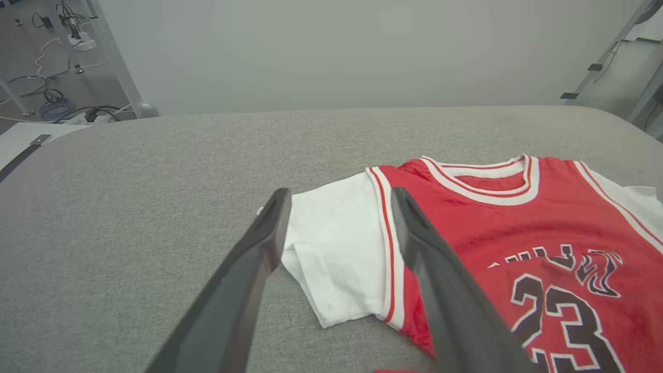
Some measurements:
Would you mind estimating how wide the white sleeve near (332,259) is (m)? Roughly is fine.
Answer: 0.09 m.
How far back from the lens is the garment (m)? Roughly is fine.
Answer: 0.25 m.
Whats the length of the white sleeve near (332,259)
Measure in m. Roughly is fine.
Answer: 0.12 m.
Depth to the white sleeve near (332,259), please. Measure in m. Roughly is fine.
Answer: 0.21 m.
